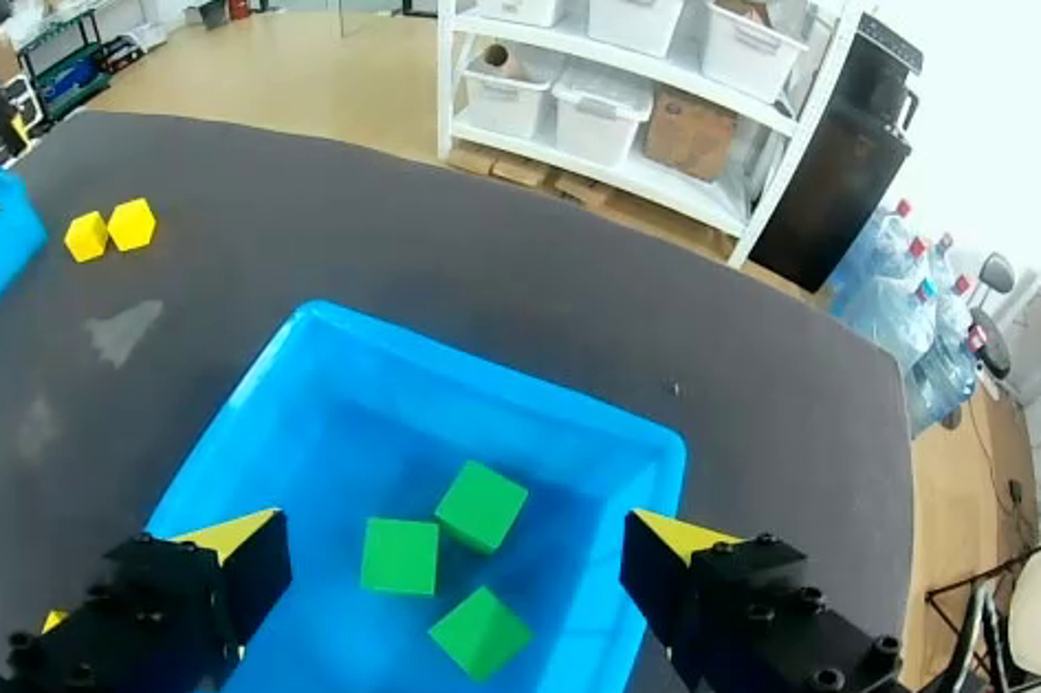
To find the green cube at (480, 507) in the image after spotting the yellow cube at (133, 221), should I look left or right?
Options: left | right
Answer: right
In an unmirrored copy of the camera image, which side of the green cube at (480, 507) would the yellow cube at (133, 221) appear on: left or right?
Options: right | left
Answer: left
